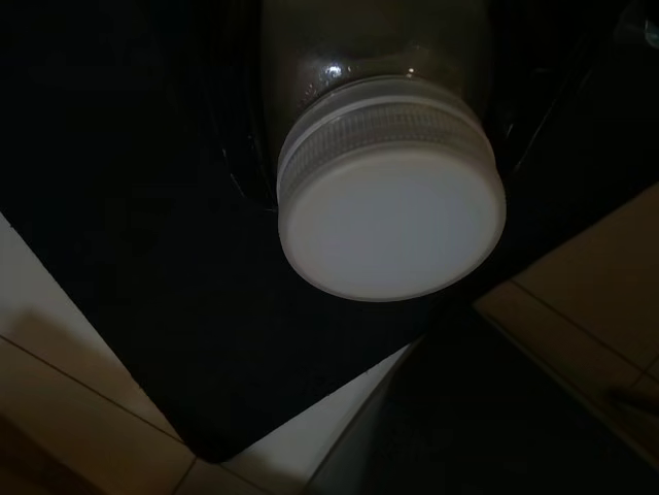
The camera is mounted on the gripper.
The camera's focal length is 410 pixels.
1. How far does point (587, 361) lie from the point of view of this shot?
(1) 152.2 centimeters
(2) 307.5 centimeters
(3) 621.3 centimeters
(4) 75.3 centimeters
4
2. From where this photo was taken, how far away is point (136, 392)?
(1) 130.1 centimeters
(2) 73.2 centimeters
2
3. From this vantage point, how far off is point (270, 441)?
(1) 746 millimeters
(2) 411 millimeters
1
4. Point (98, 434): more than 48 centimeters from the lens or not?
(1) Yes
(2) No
1
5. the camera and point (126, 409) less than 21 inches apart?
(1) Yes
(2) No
2
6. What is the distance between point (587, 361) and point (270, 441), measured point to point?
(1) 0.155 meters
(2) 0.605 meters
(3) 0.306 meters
2
